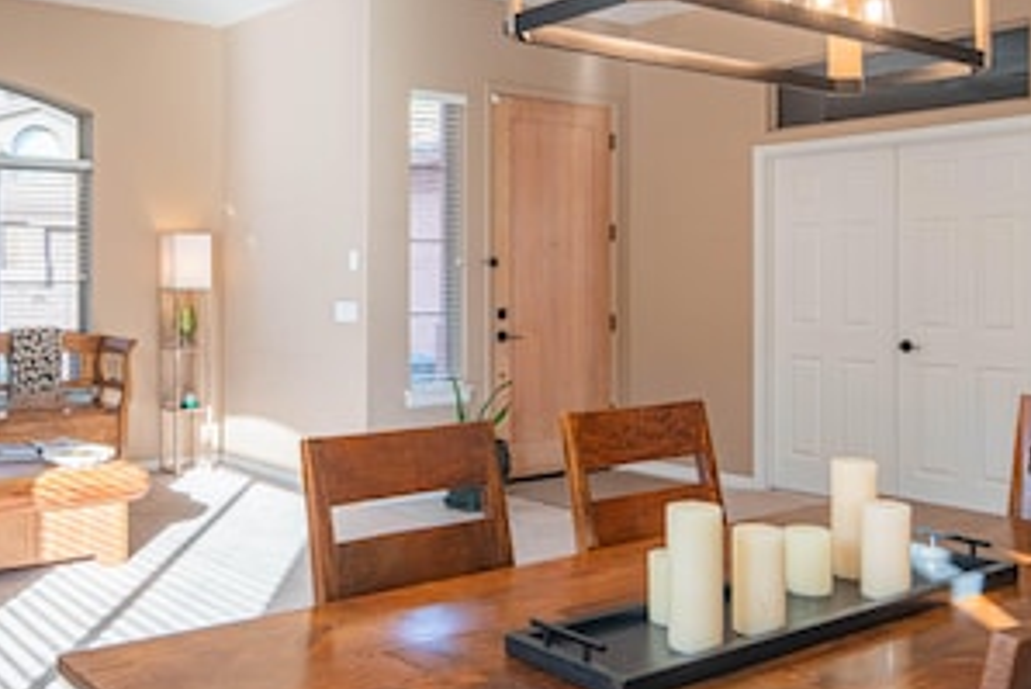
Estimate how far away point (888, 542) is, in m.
1.679
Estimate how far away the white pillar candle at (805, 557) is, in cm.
167.6
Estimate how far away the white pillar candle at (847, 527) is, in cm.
182.6
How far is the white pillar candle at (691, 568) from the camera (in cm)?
143.1
